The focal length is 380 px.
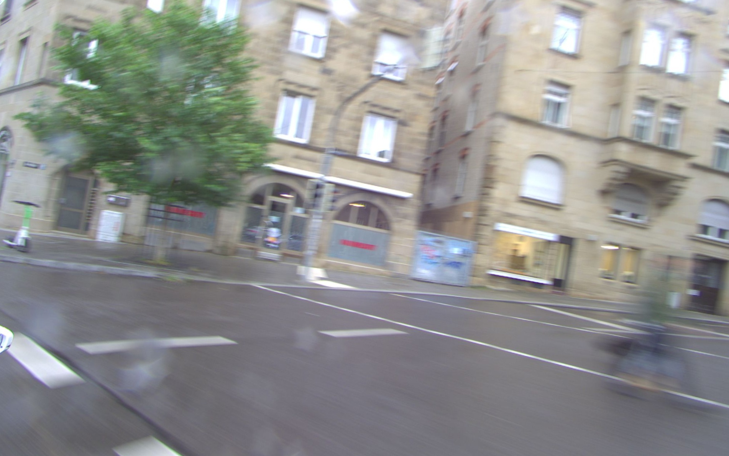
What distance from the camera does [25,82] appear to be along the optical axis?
48.0 feet

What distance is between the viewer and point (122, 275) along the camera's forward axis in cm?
854

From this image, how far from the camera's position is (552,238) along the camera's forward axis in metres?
17.1

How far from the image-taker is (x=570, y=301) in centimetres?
1520

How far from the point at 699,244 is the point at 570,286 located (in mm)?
7331

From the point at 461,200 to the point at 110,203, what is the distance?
50.1ft

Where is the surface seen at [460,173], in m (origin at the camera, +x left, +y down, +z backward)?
(-5.17, -2.81, -20.45)

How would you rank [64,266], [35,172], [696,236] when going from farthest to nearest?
[696,236] → [35,172] → [64,266]

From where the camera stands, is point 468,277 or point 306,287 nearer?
point 306,287

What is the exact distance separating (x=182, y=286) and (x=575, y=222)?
54.5ft

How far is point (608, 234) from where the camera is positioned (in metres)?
17.7

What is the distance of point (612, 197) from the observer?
1786 cm

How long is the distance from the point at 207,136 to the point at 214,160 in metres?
1.76

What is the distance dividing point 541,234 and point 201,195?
46.8ft

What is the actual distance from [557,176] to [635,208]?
14.5ft

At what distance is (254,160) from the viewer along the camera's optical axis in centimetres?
962

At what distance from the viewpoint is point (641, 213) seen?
60.0 feet

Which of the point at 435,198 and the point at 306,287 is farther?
the point at 435,198

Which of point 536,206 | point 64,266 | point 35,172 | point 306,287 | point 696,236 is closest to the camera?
point 64,266

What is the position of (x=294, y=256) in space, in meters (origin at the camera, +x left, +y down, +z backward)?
(2.84, 1.13, -15.42)

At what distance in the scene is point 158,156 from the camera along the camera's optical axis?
846cm

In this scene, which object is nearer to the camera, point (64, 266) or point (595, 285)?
point (64, 266)

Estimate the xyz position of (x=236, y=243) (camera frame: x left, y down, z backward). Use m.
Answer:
(5.09, 0.61, -15.07)
